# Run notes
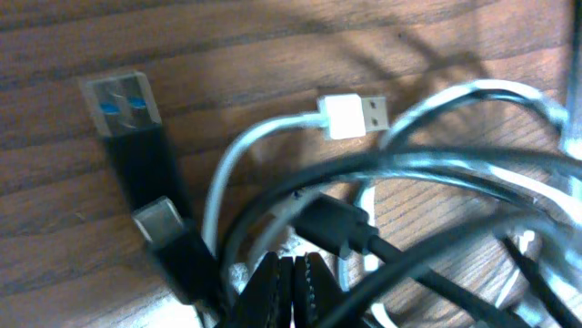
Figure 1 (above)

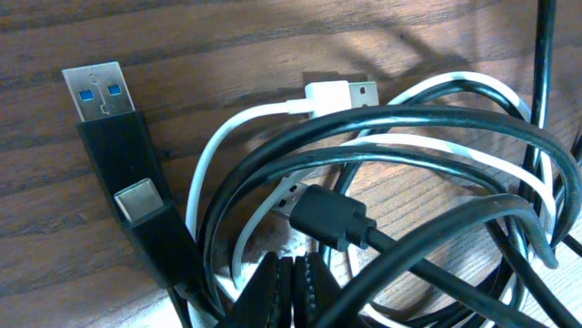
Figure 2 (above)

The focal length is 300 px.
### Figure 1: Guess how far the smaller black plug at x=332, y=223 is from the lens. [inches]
3.8

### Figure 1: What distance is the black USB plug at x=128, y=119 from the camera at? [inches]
3.0

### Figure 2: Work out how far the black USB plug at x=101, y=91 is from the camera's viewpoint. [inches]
2.9

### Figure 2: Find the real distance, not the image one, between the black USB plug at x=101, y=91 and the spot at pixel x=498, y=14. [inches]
6.1

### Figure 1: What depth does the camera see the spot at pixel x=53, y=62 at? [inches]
2.8

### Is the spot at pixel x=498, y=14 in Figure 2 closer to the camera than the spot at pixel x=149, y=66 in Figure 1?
No

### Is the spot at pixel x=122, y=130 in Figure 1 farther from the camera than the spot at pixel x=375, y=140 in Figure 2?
No

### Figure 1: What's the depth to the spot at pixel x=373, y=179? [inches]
4.4

